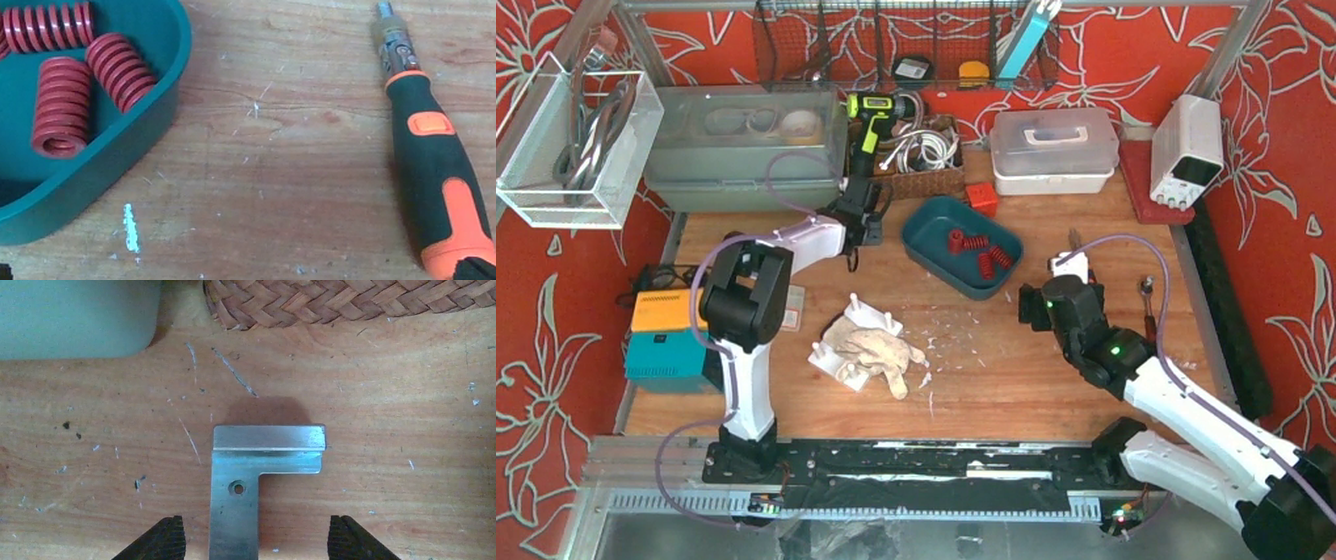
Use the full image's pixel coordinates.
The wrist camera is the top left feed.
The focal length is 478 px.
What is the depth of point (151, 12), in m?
0.269
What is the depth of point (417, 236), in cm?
23.8
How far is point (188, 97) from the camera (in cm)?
29.9
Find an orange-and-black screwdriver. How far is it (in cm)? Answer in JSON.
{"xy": [434, 169], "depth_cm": 24.0}
